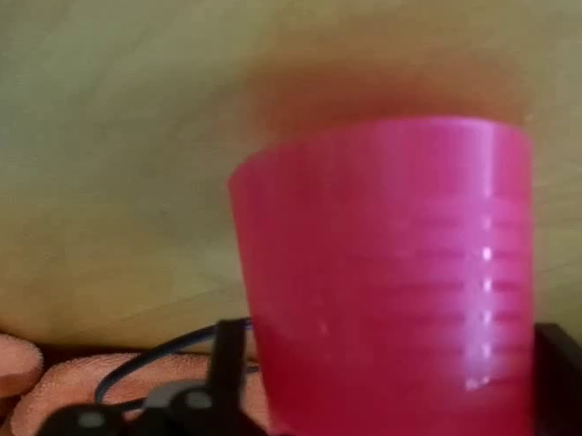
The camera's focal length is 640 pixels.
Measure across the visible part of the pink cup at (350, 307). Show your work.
True size ≈ 6.4 cm
Opposite edges: (249, 309), (531, 305)
Size in pixels = √((531 - 249)² + (309 - 305)²) = 282 px
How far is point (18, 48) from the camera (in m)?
0.158
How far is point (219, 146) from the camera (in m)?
0.185
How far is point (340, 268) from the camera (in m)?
0.134
